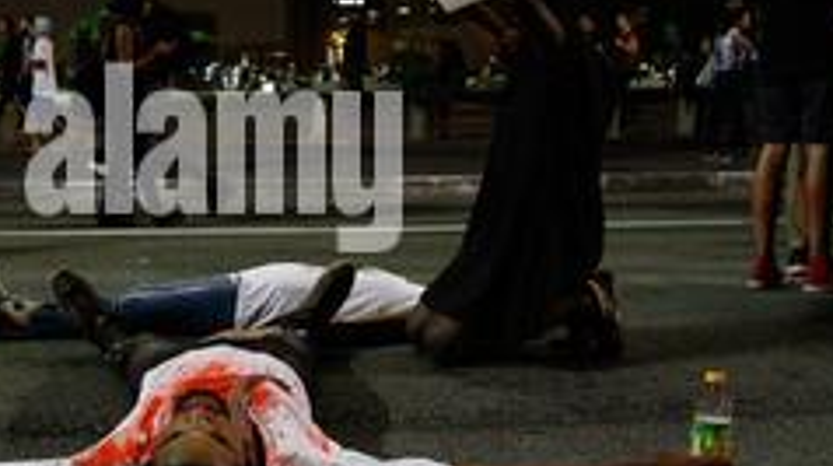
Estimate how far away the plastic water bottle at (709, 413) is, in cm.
384.8
